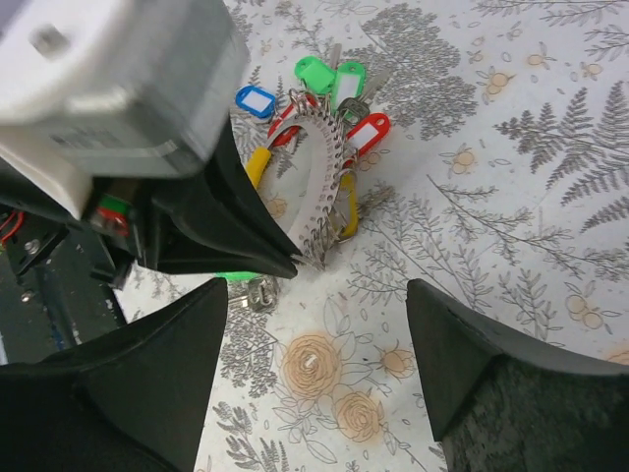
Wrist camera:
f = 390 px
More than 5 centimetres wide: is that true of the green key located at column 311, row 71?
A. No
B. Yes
A
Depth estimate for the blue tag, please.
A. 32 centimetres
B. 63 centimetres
A
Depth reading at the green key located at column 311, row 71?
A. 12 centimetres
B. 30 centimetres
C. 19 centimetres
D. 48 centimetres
B
